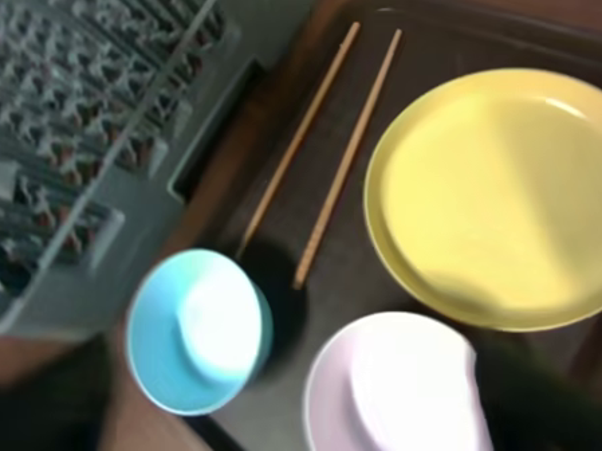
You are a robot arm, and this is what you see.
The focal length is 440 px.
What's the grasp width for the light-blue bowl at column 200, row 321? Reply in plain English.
Side to side, the width of the light-blue bowl at column 200, row 321 is about 11.7 cm.

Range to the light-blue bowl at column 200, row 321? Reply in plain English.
From the lens, the light-blue bowl at column 200, row 321 is about 37.5 cm away.

